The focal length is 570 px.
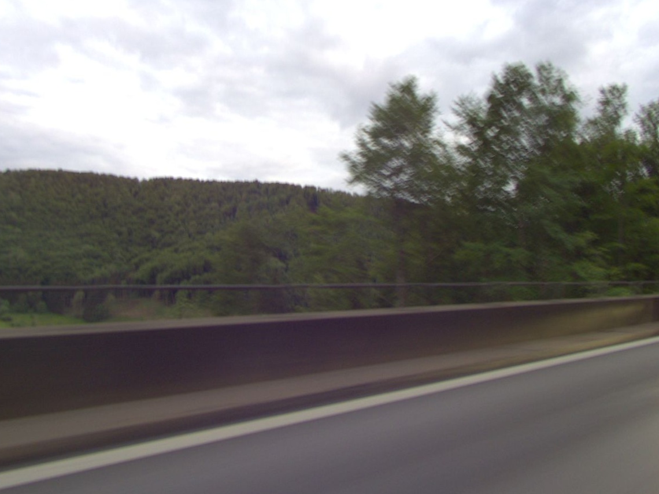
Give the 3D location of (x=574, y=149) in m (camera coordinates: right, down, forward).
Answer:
(22.06, -8.49, 54.54)

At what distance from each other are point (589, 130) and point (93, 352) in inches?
2341

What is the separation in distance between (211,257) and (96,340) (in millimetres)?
49978

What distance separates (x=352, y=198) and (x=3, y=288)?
46.7m

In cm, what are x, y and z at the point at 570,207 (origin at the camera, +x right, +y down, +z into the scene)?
(1948, -303, 4876)

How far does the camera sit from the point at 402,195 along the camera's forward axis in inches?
1978

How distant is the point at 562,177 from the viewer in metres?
47.3

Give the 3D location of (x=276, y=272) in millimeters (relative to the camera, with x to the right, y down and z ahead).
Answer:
(-6056, 2751, 64493)

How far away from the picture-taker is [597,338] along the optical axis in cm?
1178

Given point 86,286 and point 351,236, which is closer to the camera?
point 86,286

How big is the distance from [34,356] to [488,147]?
2087 inches

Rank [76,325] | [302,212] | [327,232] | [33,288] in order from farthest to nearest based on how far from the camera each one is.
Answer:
[302,212] > [327,232] > [76,325] > [33,288]

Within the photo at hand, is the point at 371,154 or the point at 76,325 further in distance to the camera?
the point at 371,154

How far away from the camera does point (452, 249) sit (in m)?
57.3

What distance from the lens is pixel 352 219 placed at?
52.3 metres

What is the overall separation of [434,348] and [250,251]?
47.2 metres

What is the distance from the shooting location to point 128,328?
547cm

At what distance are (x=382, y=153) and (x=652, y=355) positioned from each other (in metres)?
37.9

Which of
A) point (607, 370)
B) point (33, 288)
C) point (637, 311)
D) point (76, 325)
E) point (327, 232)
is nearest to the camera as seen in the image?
point (33, 288)

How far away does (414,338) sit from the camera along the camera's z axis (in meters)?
8.71

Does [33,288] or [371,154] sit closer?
[33,288]

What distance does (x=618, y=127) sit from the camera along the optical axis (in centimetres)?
5078

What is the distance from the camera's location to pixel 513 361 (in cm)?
933
